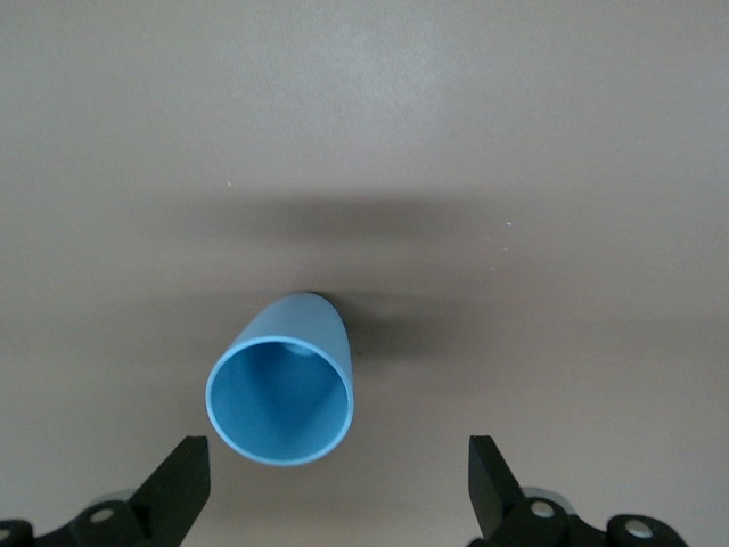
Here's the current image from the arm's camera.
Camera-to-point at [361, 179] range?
0.301 meters.
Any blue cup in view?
Yes.
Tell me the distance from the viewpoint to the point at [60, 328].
0.335 meters.
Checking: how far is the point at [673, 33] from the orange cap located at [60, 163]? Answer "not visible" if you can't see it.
not visible
